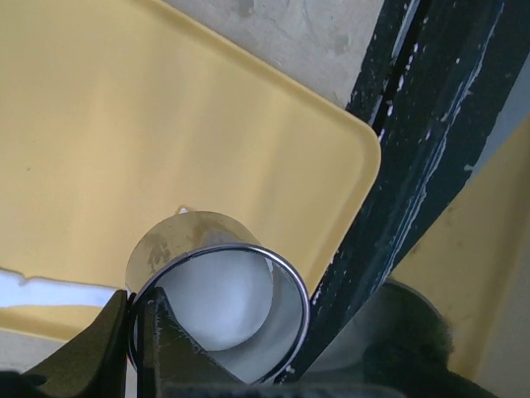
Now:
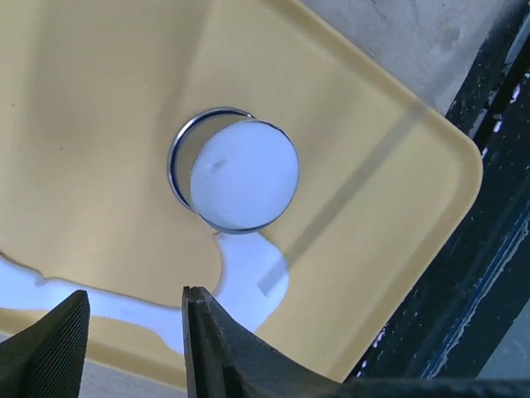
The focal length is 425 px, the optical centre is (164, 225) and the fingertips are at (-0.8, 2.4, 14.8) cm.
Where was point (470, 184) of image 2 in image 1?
[373, 161]
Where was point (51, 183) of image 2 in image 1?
[24, 199]
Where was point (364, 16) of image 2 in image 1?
[267, 33]
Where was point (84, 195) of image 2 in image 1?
[52, 206]
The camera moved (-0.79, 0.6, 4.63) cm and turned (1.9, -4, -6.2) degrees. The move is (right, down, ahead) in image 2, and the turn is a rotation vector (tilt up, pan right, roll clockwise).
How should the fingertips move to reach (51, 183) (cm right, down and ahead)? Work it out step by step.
Match in image 1: (24, 199)
Lens distortion: small
Without the rotation = (24, 199) rotated by (-1.9, 4, 6.2) degrees = (59, 200)
Parallax in y = 200 - 183 = 17 px
Pixels from centre = 200 - 225 = -25 px
Depth = (focal length * move down - pixels from centre * move ahead) / parallax = (425 * 0.6 - (-25) * 4.63) / 17 = (255 - (-115.75)) / 17 = 370.75 / 17 = 21.8 cm
Right of the camera = (x - centre x) * depth / focal length = (51 - 164) * 21.8 / 425 = -5.8 cm
Down from the camera = (y - centre y) * depth / focal length = (183 - 225) * 21.8 / 425 = -2.2 cm
Offset = (right, down, depth) - fingertips = (-5.8, -2.2, 21.8) - (-0.8, 2.4, 14.8) = (-5.0, -4.6, 7.0) cm
Between the fingers? no
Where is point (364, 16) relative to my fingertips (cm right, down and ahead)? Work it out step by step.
Match in image 1: (267, 33)
Lens distortion: small
Without the rotation = (267, 33) rotated by (-1.9, 4, 6.2) degrees = (317, 60)
Parallax in x = 317 - 364 = -47 px
Pixels from centre = 317 - 164 = 153 px
Depth = (focal length * move right - pixels from centre * move ahead) / parallax = (425 * (-0.79) - 153 * 4.63) / (-47) = (-335.75 - 708.39) / (-47) = -1044.14 / (-47) = 22.2 cm
Right of the camera ≈ 10.5 cm
Down from the camera ≈ -11.0 cm
Offset = (right, down, depth) - fingertips = (10.5, -11.0, 22.2) - (-0.8, 2.4, 14.8) = (11.3, -13.4, 7.4) cm
Between the fingers? no
